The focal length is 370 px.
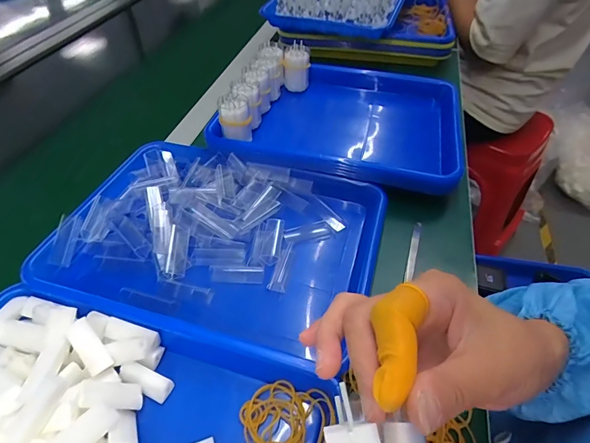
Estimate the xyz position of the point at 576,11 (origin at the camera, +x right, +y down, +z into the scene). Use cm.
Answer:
(54.0, -40.4, 71.4)

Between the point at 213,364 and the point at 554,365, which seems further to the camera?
the point at 213,364

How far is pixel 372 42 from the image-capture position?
2.291 feet

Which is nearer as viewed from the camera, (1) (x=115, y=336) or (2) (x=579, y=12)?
(1) (x=115, y=336)

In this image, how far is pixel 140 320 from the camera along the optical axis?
0.327 meters

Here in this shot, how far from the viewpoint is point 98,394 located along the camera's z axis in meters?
0.276

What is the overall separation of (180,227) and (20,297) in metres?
0.157

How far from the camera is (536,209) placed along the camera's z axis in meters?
1.452

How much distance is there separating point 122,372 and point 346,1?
30.67 inches

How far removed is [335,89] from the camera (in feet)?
2.089

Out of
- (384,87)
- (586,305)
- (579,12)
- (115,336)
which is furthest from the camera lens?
(579,12)

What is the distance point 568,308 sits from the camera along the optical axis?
0.254m

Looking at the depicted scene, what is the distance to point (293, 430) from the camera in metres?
0.288

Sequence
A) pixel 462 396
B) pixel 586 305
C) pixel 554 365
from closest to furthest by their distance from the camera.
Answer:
pixel 462 396 < pixel 554 365 < pixel 586 305

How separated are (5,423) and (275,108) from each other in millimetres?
503

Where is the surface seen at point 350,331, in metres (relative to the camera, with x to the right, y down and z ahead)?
(0.028, 0.055, 0.187)

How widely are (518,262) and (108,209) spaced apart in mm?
704

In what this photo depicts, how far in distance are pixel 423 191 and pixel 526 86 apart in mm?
669

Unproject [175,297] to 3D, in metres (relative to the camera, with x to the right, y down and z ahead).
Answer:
(-0.119, 0.075, 0.368)

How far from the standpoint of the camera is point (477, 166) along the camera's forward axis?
1105 millimetres

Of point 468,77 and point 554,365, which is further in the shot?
point 468,77

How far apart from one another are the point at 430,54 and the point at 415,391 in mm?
718

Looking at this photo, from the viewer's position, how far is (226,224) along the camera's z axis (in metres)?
0.413
